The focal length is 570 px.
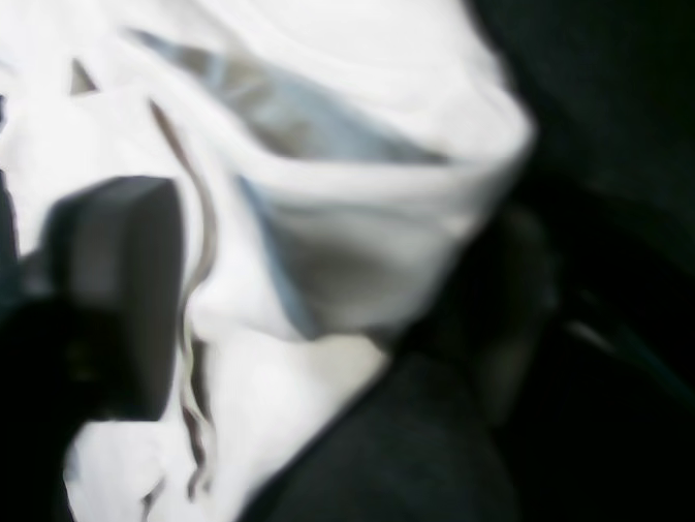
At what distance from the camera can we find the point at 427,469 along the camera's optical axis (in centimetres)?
15.1

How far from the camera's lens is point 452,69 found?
10.3 centimetres

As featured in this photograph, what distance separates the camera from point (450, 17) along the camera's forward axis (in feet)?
0.366

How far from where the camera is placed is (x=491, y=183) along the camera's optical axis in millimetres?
99

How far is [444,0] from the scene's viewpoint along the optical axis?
0.113 meters

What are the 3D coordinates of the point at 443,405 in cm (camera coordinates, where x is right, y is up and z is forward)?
(2.3, -3.5, 14.0)

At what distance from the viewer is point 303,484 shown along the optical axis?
204 mm

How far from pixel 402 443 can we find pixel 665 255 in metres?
0.092

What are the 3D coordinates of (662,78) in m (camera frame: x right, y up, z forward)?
(0.048, 0.028, 0.089)

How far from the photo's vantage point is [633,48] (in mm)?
91

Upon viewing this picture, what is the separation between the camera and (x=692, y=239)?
3.53 inches

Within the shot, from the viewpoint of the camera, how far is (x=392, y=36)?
4.35 inches

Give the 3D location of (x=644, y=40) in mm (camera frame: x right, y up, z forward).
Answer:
(45, 34, 89)
